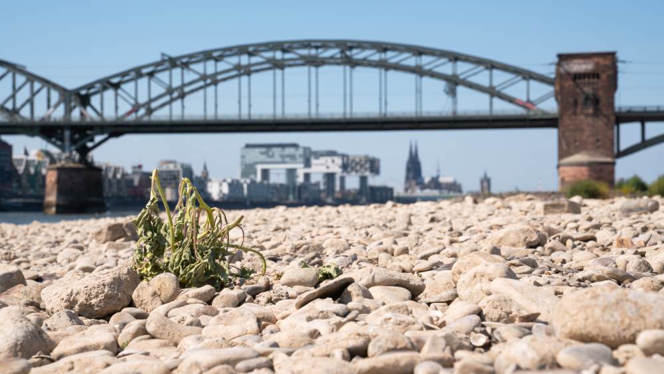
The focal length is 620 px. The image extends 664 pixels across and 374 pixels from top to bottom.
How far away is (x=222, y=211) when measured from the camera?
4.93 m

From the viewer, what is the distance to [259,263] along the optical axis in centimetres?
603

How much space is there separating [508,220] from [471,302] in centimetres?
519

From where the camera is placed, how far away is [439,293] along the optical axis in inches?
171

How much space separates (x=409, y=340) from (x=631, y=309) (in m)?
0.96

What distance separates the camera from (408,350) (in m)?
2.81

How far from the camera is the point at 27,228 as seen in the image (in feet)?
64.4

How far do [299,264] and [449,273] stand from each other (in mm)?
1645

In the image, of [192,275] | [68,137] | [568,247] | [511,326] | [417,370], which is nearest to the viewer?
[417,370]

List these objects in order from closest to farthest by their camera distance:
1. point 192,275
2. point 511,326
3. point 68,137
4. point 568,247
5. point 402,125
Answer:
point 511,326
point 192,275
point 568,247
point 402,125
point 68,137

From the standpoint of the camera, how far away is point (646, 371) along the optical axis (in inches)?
86.4

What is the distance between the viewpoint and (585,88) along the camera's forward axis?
49.6 m

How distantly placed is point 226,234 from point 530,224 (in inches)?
172

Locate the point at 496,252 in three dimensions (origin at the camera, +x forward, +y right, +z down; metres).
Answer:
(5.54, 1.46, 0.58)

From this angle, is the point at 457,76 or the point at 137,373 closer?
the point at 137,373

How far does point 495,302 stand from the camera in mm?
3479

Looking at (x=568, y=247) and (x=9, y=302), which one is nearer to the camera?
(x=9, y=302)

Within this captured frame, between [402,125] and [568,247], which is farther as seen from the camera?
[402,125]

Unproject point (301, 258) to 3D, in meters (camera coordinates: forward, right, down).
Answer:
(6.36, -0.31, 0.73)

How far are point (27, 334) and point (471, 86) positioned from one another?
189 ft

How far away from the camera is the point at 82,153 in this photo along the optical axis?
2625 inches

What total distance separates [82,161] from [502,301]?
6852 cm

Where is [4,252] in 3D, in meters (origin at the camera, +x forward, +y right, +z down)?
(9.68, -5.09, 1.01)
